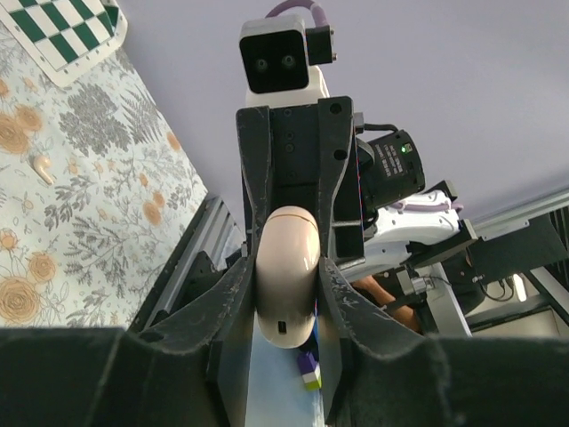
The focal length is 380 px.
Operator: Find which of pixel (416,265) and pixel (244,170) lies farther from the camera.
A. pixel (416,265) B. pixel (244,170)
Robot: A.
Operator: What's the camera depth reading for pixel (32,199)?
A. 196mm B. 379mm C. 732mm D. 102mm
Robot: B.
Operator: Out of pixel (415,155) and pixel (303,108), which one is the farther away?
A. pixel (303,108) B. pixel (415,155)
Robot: B.
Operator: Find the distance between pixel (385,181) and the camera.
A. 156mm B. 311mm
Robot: B.
